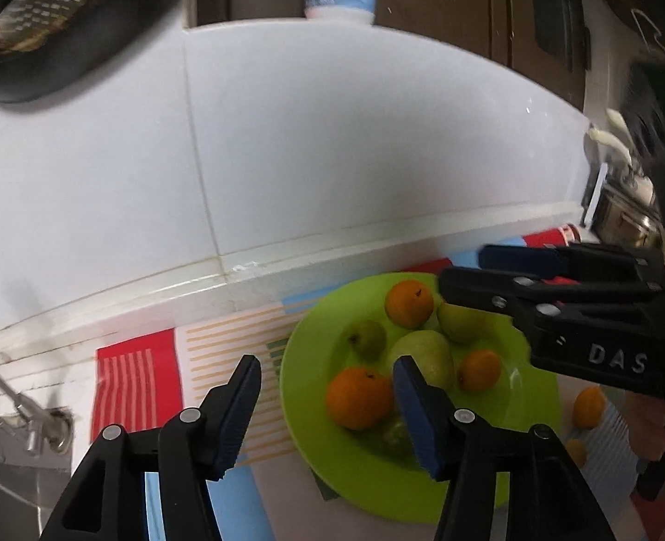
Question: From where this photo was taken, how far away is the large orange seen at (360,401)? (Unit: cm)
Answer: about 14.7 centimeters

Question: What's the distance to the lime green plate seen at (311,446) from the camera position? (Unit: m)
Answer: about 0.141 meters

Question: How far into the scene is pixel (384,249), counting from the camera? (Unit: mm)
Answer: about 273 millimeters

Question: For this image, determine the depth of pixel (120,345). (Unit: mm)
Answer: about 198 millimeters

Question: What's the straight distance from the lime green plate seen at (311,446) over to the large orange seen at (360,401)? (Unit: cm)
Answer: about 4.0 centimeters

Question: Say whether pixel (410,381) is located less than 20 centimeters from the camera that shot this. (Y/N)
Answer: Y

